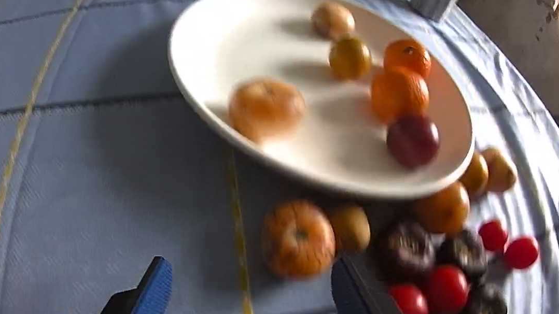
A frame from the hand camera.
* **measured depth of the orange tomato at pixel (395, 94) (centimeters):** 20.7
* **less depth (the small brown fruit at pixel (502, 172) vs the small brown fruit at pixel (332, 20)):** small brown fruit at pixel (502, 172)
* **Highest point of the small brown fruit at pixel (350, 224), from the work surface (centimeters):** 2.5
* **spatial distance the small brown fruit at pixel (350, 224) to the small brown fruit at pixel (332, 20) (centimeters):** 20.9
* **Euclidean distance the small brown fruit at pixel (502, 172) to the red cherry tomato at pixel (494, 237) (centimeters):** 5.5
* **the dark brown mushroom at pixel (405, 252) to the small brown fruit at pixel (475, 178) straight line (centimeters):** 9.6
